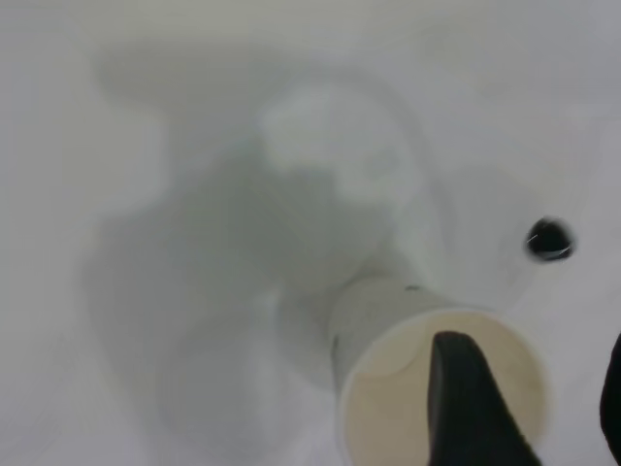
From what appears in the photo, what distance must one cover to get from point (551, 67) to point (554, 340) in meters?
0.168

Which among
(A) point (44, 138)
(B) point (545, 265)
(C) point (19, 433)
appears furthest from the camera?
(B) point (545, 265)

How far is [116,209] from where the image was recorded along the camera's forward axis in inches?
12.76

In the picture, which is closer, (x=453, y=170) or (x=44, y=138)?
(x=44, y=138)

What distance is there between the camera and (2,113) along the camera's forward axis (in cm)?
30.6

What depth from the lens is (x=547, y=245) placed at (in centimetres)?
36.8

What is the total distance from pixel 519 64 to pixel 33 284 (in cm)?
29.8

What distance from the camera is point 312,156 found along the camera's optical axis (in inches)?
13.20

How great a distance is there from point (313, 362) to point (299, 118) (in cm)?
14.5

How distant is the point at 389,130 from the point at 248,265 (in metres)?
0.112

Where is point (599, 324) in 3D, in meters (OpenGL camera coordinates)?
(0.181, -0.054, -0.385)

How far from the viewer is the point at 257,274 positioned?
0.344 metres

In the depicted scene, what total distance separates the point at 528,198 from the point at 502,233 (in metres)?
0.026

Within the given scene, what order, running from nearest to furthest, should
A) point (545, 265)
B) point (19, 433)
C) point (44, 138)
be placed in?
1. point (44, 138)
2. point (19, 433)
3. point (545, 265)

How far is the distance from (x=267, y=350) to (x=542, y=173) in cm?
19.6

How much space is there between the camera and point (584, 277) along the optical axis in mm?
377

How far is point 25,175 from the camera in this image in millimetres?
314

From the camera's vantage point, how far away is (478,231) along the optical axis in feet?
1.184

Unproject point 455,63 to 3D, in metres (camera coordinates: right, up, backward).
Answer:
(0.078, 0.100, -0.338)

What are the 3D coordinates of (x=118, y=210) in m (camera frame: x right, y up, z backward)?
(-0.108, 0.016, -0.324)

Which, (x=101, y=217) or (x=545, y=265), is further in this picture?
(x=545, y=265)

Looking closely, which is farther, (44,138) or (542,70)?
(542,70)

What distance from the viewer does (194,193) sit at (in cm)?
32.9
